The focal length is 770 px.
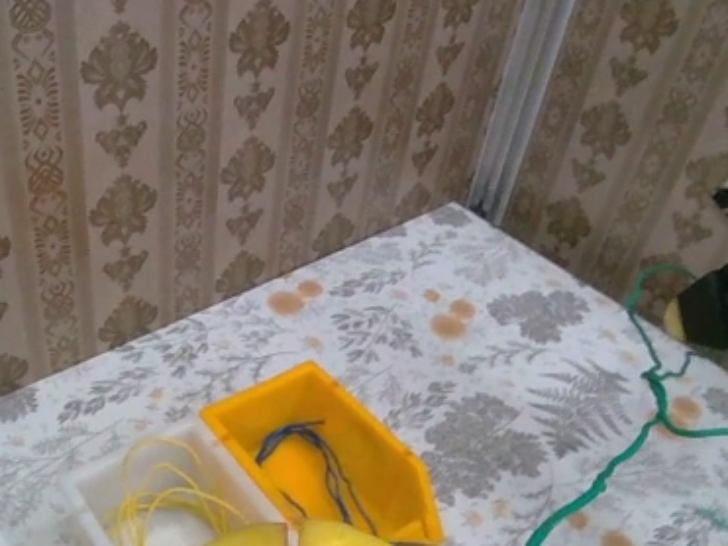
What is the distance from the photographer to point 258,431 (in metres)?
0.66

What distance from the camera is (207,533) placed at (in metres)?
0.60

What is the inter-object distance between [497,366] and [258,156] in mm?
334

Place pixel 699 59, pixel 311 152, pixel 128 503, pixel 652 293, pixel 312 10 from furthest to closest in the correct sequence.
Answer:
pixel 652 293 → pixel 699 59 → pixel 311 152 → pixel 312 10 → pixel 128 503

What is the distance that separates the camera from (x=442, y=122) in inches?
37.86

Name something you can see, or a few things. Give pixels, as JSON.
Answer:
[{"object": "pale yellow cable coil", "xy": [154, 495]}, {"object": "green cable", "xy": [601, 486]}, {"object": "dark cable", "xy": [324, 464]}]

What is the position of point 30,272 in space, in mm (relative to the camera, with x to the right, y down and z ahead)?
(-286, -1, 627)

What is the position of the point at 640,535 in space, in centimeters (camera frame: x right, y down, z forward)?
(23.7, 22.6, 68.6)

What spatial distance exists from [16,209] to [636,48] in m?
0.70

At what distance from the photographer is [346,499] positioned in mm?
645

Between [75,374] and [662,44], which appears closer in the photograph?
[75,374]

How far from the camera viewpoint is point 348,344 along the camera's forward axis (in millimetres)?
813

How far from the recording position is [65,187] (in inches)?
24.00

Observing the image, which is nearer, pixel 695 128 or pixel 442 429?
pixel 442 429

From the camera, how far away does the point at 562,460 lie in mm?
738

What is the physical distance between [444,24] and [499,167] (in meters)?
0.27

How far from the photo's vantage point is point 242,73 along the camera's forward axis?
68.4cm

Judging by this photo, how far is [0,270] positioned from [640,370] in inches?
26.03
